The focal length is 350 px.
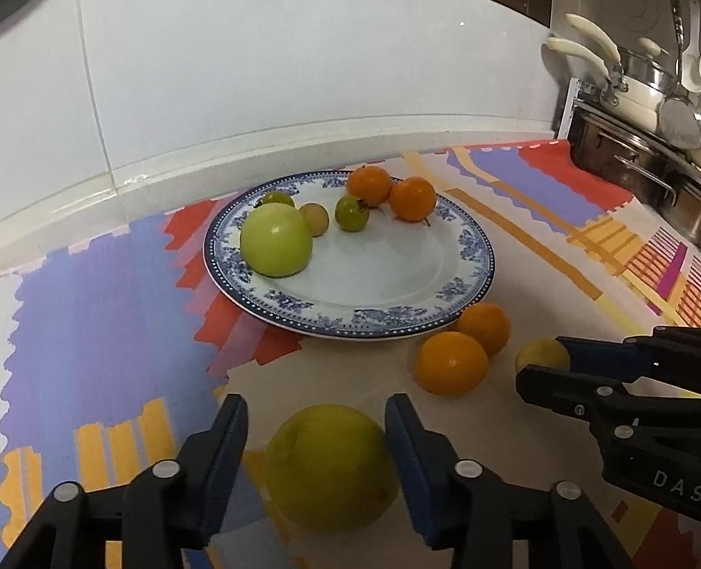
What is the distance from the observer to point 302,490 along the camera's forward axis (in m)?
0.10

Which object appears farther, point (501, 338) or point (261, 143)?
point (261, 143)

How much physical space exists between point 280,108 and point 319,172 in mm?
77

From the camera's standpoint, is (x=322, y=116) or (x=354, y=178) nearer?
(x=354, y=178)

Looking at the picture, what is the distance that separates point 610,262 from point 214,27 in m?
0.44

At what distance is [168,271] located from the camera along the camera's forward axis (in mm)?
236

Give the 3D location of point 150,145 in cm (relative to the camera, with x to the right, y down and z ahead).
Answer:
(-17.2, -12.8, 25.8)

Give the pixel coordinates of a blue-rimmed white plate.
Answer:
(477, 267)

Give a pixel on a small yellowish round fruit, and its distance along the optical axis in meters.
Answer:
(542, 354), 0.152 meters

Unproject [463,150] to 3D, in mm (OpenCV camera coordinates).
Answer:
(157, -184, 444)

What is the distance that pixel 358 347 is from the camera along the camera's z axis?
19.6 cm

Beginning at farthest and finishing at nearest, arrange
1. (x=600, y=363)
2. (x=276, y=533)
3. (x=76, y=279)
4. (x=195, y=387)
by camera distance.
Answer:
(x=76, y=279) → (x=195, y=387) → (x=600, y=363) → (x=276, y=533)

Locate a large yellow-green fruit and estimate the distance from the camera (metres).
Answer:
(331,466), 0.098 metres

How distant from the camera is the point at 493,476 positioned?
7.1 centimetres

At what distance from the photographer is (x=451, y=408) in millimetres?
168

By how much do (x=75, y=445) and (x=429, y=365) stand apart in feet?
0.62

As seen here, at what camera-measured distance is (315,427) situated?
107mm

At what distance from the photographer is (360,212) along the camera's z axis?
10.58 inches

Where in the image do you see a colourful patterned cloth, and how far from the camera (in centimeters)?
(89,325), 19.1 centimeters

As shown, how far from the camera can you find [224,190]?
0.31 m

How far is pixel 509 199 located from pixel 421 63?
0.624ft

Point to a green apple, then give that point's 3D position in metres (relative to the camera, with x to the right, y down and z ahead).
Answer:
[275, 243], at (-0.046, -0.026, 0.215)
